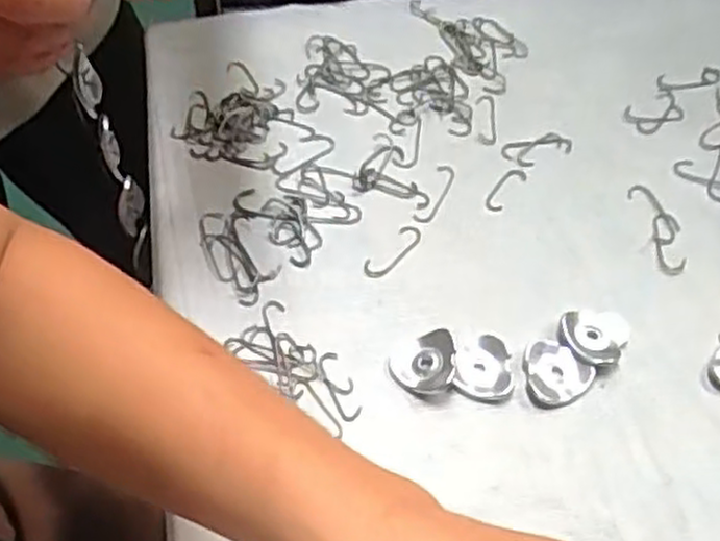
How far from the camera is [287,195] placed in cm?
48.2

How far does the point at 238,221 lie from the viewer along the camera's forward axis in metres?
0.470

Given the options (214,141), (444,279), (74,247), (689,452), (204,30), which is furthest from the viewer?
(204,30)

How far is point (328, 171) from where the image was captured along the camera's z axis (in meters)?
0.490

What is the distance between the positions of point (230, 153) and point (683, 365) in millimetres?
285

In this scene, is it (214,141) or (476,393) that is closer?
(476,393)

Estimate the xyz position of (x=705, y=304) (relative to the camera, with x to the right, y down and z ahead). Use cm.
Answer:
(18.9, 1.9, 44.8)

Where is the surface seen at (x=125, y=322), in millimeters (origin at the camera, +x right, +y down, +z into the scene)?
(-82, 18, 282)

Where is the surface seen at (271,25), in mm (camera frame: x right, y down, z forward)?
(-61, -166, 566)

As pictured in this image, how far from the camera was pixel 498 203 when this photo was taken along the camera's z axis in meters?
0.486

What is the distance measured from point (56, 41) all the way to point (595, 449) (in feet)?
1.019

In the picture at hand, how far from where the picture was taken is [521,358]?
0.421 m

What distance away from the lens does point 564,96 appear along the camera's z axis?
53.8 cm

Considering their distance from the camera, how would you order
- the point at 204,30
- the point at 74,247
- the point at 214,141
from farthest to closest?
the point at 204,30 → the point at 214,141 → the point at 74,247

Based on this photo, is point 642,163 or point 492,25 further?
point 492,25

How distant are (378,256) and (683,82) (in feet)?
0.815

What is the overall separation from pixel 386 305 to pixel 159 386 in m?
0.198

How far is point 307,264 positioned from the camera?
0.454m

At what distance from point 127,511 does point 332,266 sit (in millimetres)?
189

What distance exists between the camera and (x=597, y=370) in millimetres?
416

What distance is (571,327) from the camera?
1.418ft

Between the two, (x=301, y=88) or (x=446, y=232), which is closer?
(x=446, y=232)

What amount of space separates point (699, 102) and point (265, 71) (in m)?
0.282
